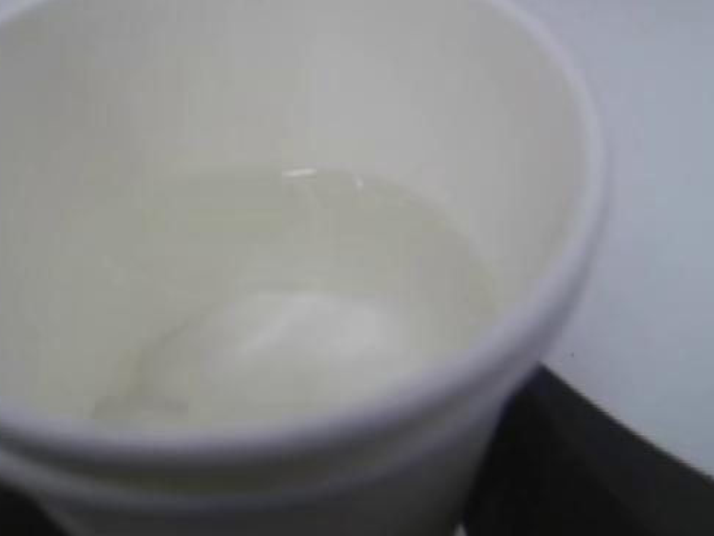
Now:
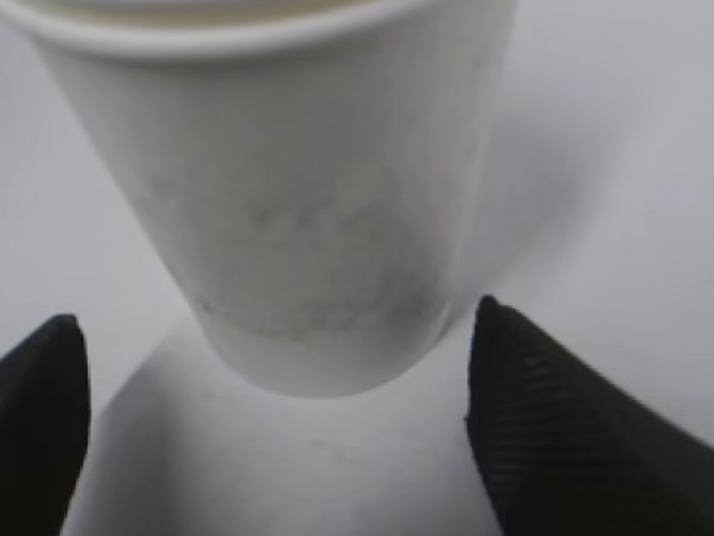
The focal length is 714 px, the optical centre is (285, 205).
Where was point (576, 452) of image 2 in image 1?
on the gripper
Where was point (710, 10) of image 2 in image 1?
[678, 237]
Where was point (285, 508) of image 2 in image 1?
out of view
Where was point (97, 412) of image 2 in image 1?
out of view
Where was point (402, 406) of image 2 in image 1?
out of view
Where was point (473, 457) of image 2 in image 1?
out of view
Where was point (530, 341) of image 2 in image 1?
on the gripper
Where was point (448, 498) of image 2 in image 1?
out of view
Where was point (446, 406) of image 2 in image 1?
out of view
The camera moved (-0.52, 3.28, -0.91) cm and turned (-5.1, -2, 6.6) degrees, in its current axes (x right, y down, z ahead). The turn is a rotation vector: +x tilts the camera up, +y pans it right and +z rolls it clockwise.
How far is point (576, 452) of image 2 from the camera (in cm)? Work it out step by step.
In image 1: it moves with the camera, so can't triangulate
Depth ≈ 8.7 cm
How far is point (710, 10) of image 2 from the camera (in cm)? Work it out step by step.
In image 1: (678, 237)
Lens distortion: small
With the camera's turn undone = (678, 237) rotated by (5.1, 2, -6.6) degrees = (710, 126)
Shift in y = 126 − 10 = 116 px
Pixels from centre = 126 − 205 = -79 px
Depth = (focal length × move down − pixels from centre × move ahead) / shift = (714 × 3.28 − (-79) × (-0.91)) / 116 = (2341.92 − 71.89) / 116 = 2270.03 / 116 = 19.6 cm
